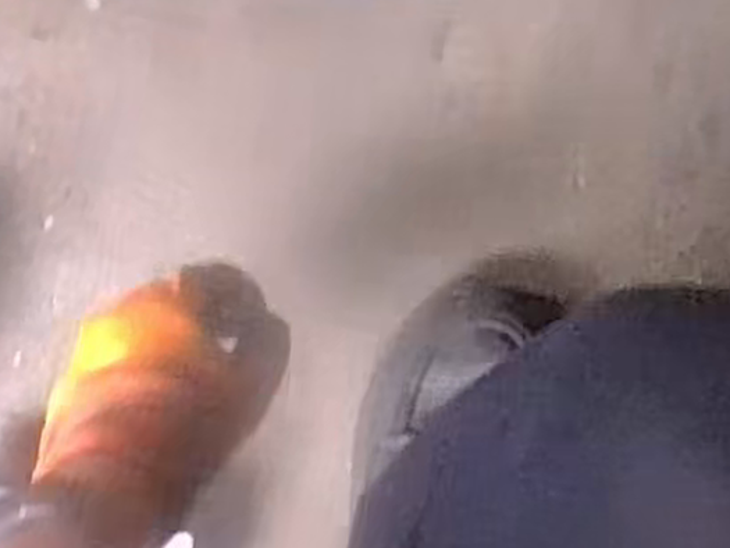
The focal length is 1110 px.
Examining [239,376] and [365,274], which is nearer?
[239,376]

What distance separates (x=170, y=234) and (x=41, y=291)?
81 millimetres

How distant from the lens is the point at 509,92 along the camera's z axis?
2.190 ft

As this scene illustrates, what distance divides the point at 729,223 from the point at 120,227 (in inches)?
14.64

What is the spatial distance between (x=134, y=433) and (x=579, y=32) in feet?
1.211

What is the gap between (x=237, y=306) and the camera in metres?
0.529

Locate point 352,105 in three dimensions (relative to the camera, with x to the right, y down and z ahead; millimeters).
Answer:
(-7, -103, 672)

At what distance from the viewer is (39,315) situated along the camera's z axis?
66.4cm

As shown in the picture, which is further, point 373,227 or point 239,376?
point 373,227

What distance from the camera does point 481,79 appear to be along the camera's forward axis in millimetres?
668

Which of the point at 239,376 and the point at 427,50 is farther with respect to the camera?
the point at 427,50

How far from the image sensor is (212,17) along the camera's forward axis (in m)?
0.674

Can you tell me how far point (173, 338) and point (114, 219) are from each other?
0.660 feet

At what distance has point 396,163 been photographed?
0.674 m

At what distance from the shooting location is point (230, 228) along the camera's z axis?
676mm

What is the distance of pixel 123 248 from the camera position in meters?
0.672

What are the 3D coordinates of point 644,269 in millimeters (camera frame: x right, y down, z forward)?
(167, -4, 662)

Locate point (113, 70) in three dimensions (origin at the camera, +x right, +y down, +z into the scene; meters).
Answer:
(-0.153, -0.125, 0.676)

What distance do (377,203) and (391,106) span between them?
0.196 ft

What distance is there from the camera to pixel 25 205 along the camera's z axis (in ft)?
2.182

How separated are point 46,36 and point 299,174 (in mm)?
175
